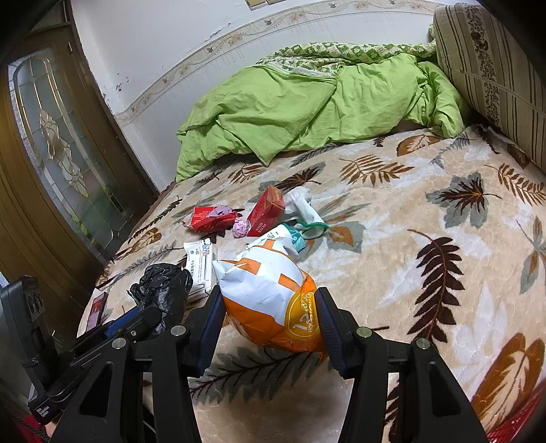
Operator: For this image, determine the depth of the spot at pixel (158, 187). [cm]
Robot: 116 centimeters
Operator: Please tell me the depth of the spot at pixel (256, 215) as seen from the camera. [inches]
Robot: 13 inches
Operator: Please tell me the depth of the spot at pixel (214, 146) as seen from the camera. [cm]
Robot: 63 centimeters
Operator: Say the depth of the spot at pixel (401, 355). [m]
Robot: 0.06 meters
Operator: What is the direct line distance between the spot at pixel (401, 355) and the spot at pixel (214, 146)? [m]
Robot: 0.70 meters
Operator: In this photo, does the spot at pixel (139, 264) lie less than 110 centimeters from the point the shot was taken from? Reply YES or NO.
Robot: YES
